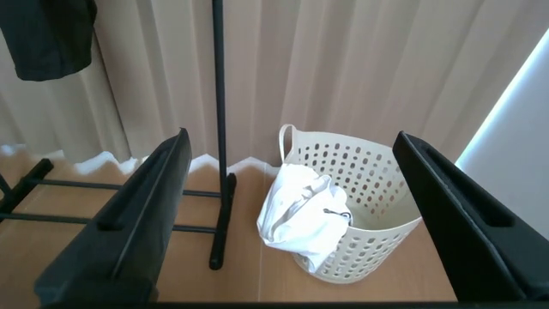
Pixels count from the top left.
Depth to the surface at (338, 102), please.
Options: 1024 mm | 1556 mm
1024 mm
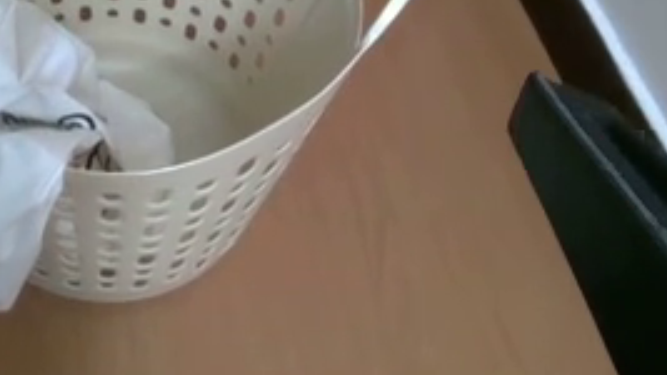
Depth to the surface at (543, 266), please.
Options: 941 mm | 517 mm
941 mm
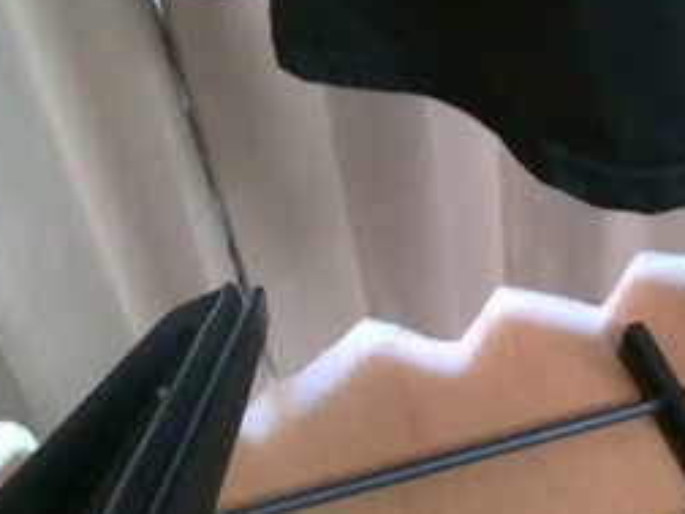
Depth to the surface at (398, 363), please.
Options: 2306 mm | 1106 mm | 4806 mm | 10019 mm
1106 mm
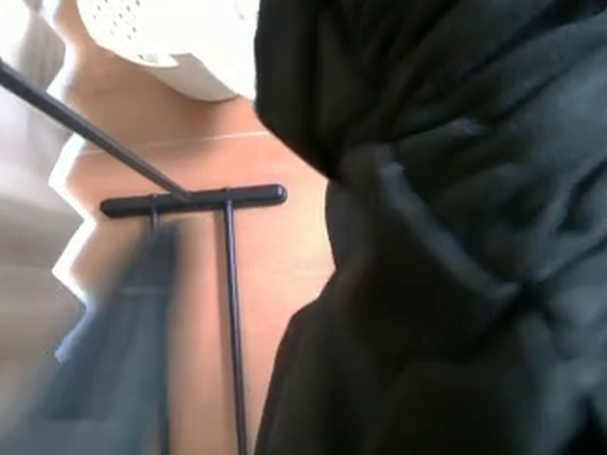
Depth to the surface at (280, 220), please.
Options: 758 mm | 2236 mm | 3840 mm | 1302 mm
1302 mm
